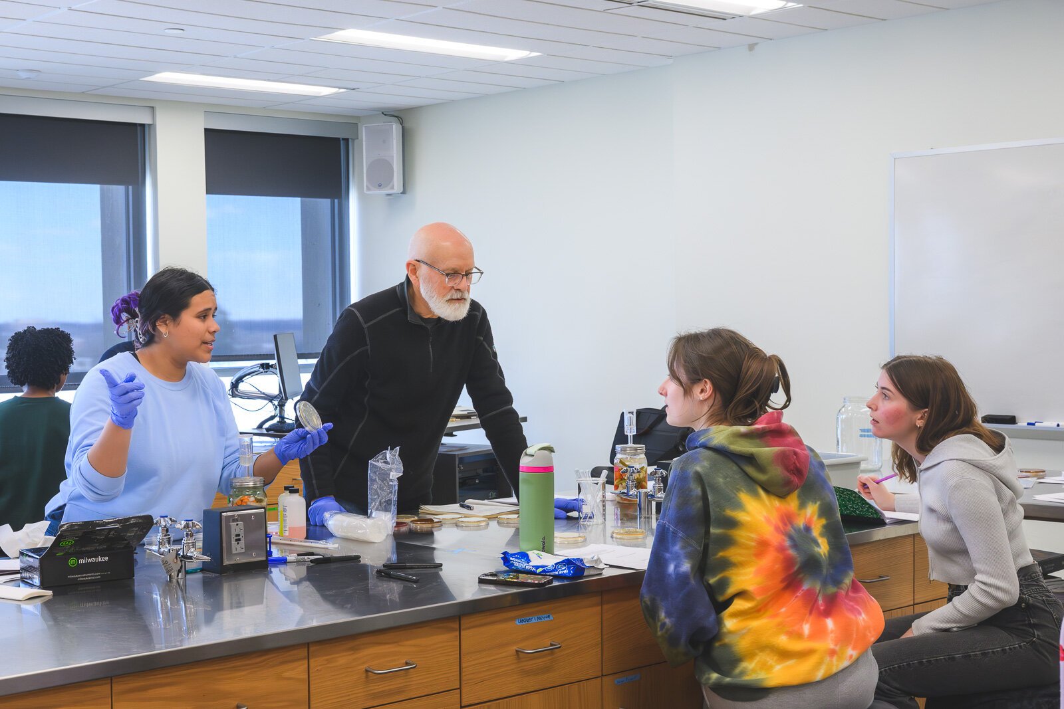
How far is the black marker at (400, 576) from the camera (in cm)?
217.2
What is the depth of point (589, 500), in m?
2.736
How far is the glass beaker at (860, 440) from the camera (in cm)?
487.9
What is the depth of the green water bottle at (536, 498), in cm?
240.2
